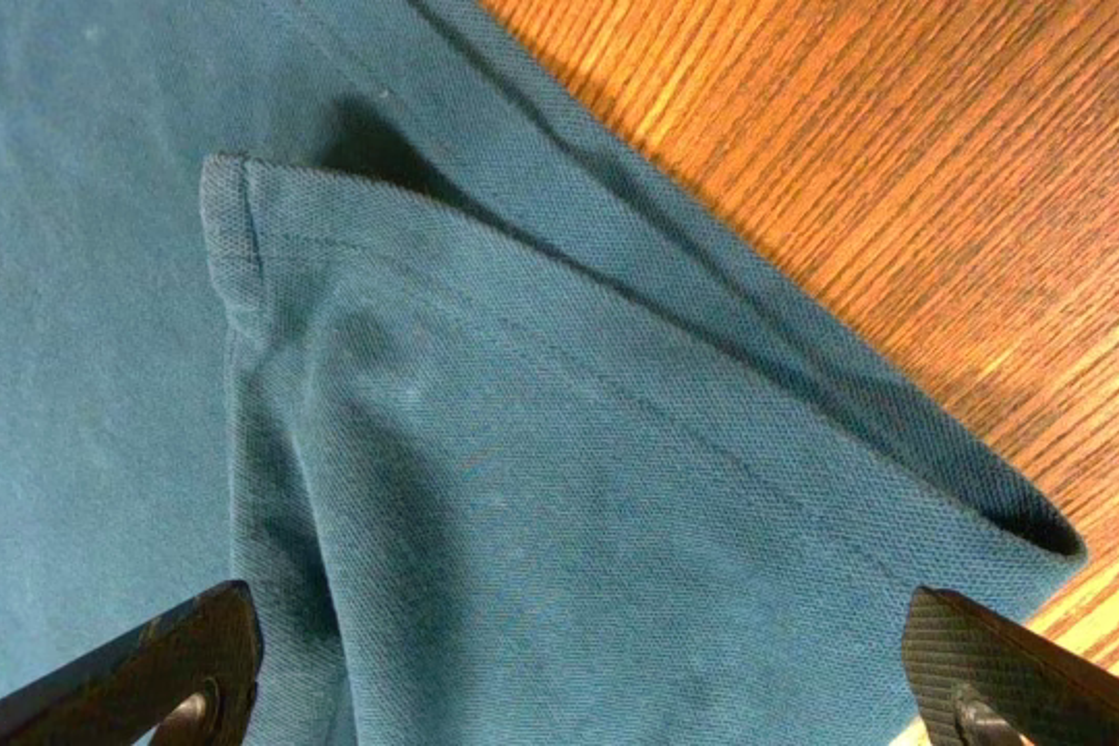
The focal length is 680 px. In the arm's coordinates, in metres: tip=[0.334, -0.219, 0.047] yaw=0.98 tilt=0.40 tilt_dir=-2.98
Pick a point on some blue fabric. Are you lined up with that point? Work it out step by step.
Blue fabric: at (583, 496)
Spot straight below the gripper: (668, 495)
Gap right in the image ≈ -0.018 m
Gap up in the image ≈ -0.001 m
Image right, in the arm's axes = (cos(yaw), sin(yaw)) = (cos(0.98), sin(0.98)) = (0.557, 0.830)
Image up, in the arm's axes = (-sin(yaw), cos(yaw)) = (-0.830, 0.557)
Move = gap right × image right + gap up × image up = -0.018 × (0.557, 0.830) + (-0.001) × (-0.830, 0.557) = (-0.009, -0.015) m
New position = tip + move = (0.334, -0.219) + (-0.009, -0.015) = (0.325, -0.234) m
Distance to move = √((-0.009)² + (-0.015)²) = 0.017 m
Lined up (within 0.02 m)? 0.017 < 0.02, so yes
